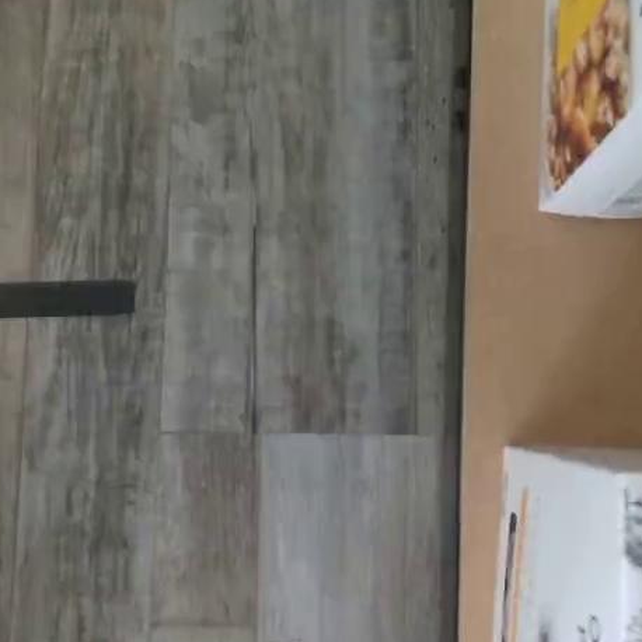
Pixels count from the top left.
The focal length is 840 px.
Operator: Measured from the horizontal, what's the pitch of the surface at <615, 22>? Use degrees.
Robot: 88
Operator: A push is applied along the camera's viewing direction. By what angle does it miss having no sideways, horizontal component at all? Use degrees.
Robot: 8
